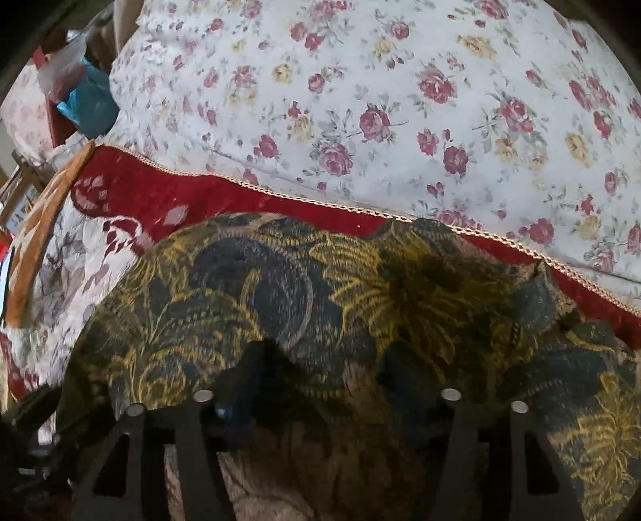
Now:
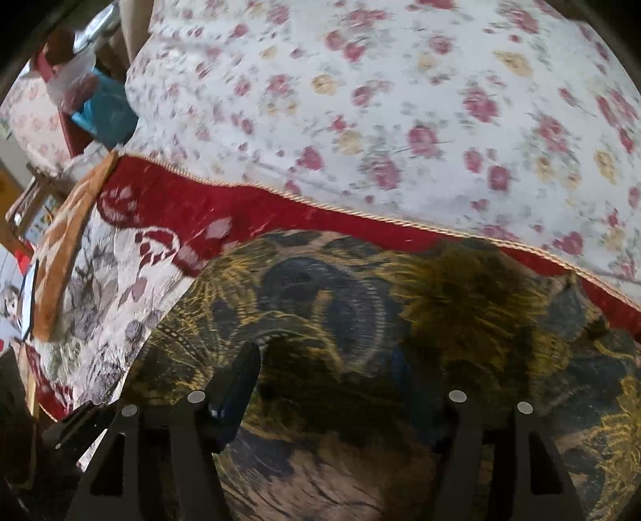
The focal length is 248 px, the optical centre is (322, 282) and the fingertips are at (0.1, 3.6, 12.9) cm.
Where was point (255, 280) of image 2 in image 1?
[190, 258]
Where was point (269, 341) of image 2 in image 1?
[196, 319]
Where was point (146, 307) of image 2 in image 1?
[103, 291]
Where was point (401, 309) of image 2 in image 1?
[332, 291]
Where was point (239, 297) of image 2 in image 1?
[173, 274]
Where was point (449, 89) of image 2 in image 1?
[404, 72]
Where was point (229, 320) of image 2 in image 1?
[162, 297]
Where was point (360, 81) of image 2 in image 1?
[317, 68]
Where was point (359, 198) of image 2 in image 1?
[312, 185]
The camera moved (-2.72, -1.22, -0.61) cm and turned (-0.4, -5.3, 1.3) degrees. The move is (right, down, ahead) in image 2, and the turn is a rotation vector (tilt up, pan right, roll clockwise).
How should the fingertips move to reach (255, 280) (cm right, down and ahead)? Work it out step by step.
In image 1: (190, 258)
Lens distortion: too large to triangulate
Depth ≈ 15.2 cm
Right of the camera = (x − centre x) × depth ÷ focal length = (255 − 322) × 15.2 ÷ 248 = -4.1 cm
Down from the camera = (y − centre y) × depth ÷ focal length = (280 − 282) × 15.2 ÷ 248 = -0.1 cm
From the fingertips = (right, down, depth) − fingertips = (-4.1, -0.1, 15.2) − (0.1, 3.6, 12.9) = (-4.2, -3.7, 2.3) cm
Between the fingers? no
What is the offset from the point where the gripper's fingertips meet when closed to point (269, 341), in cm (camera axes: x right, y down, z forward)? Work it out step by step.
In image 1: (196, 319)
Lens distortion: too large to triangulate
Depth ≈ 13.1 cm
Right of the camera = (x − centre x) × depth ÷ focal length = (269 − 322) × 13.1 ÷ 248 = -2.8 cm
Down from the camera = (y − centre y) × depth ÷ focal length = (341 − 282) × 13.1 ÷ 248 = 3.1 cm
From the fingertips = (right, down, depth) − fingertips = (-2.8, 3.1, 13.1) − (0.1, 3.6, 12.9) = (-2.9, -0.5, 0.2) cm
Between the fingers? maybe
